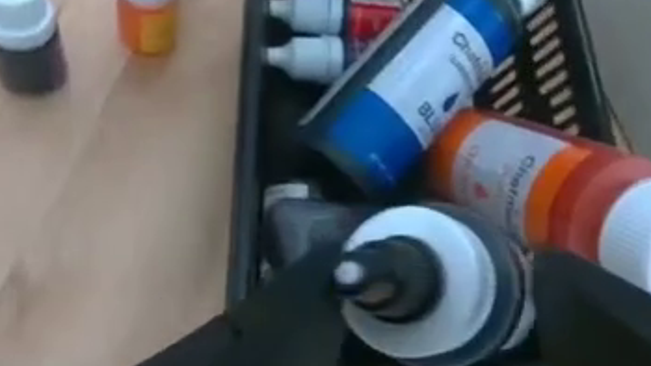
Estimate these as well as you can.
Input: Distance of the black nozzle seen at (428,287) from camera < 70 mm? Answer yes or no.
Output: No.
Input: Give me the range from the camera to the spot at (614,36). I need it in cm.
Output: 24.0 cm.
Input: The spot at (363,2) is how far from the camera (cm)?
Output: 21.0 cm.
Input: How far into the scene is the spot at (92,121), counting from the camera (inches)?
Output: 7.7 in.
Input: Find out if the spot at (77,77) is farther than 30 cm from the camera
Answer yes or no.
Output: No.
